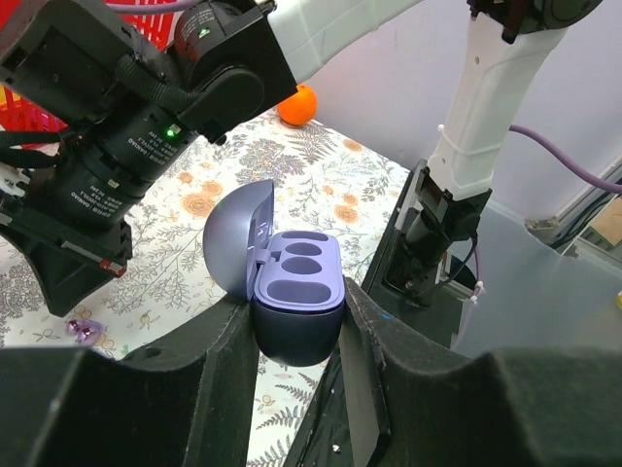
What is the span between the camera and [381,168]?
72.2cm

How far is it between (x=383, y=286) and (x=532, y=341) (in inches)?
8.94

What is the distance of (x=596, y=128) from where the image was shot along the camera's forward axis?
636 mm

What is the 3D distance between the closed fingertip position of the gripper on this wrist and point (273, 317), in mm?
47

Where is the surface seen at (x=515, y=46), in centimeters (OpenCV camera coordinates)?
(17.3, -15.5, 30.6)

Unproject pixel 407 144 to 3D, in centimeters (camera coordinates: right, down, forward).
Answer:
(21.4, -19.0, 78.2)

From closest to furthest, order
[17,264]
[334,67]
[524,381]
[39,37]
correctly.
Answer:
[524,381], [39,37], [17,264], [334,67]

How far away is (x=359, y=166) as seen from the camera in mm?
699

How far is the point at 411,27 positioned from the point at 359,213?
350 millimetres

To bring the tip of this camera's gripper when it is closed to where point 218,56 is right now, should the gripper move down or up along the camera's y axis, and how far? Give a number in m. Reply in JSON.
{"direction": "up", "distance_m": 0.125}

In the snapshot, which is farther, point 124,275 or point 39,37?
point 124,275

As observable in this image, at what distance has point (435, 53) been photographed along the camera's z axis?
0.670 m

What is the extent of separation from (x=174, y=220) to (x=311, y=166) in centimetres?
26.8

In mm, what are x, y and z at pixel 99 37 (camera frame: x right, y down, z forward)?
(-111, -109, 205)

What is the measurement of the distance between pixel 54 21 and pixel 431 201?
412 mm

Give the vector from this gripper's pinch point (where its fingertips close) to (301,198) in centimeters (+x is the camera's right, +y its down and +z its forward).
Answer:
(-0.1, -7.5, 42.8)

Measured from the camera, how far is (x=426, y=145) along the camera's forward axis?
2.526ft

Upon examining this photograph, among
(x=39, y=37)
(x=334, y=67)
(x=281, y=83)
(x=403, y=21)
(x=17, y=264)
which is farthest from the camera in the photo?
(x=334, y=67)

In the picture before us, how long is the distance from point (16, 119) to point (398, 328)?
0.511m

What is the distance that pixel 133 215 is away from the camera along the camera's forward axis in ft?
1.481

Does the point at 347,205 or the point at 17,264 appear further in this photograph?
the point at 347,205

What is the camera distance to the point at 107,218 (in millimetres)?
277

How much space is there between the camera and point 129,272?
0.397 meters

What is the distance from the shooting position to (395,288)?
50.7 centimetres

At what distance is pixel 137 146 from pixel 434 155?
33.2 centimetres

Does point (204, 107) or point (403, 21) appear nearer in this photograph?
point (204, 107)

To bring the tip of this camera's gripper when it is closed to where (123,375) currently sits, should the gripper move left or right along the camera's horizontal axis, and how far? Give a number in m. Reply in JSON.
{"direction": "left", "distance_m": 0.018}
